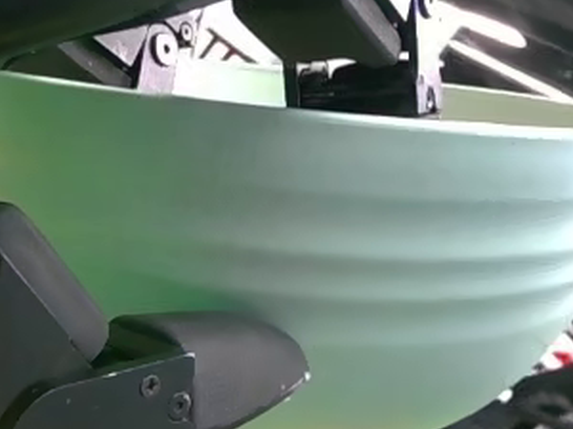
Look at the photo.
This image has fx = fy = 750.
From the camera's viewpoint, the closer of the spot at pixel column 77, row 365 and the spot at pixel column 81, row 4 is the spot at pixel column 81, row 4.
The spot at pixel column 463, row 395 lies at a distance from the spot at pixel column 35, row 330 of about 11 cm.
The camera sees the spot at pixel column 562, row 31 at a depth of 584 cm.
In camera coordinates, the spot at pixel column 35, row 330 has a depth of 10 cm.
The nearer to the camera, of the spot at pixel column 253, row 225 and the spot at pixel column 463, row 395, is the spot at pixel column 253, row 225.
